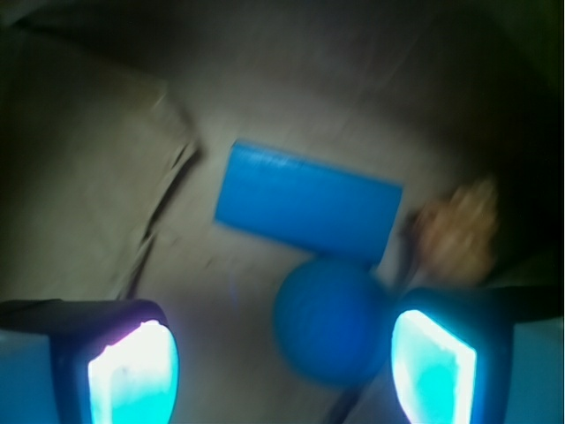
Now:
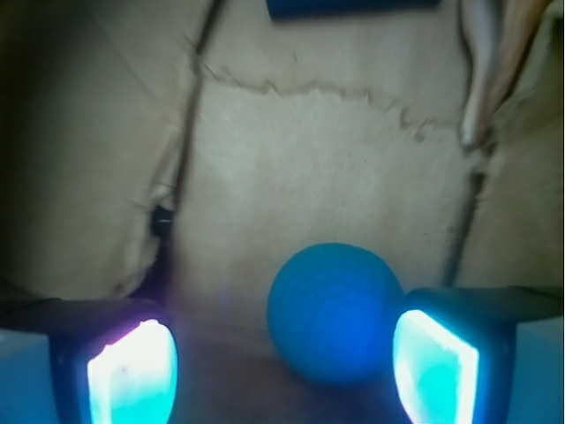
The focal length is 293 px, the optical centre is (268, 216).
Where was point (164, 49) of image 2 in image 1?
[124, 207]
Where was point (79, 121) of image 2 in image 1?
[41, 245]
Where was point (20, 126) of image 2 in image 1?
out of view
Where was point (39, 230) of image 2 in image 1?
out of view
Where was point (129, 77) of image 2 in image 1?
[90, 222]
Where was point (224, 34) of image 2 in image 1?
[179, 208]
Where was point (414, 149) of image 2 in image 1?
hidden
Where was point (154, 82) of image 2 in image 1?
[110, 234]
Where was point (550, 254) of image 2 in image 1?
out of view
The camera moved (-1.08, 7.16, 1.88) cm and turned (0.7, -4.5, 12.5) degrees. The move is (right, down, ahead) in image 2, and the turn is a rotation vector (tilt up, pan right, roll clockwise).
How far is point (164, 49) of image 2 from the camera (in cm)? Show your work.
Match in image 1: (124, 207)
Lens distortion: too large to triangulate
Depth by eye: about 10.4 cm
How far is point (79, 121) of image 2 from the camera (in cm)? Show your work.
Match in image 1: (41, 245)
Lens distortion: too large to triangulate
Depth by eye: about 11.0 cm
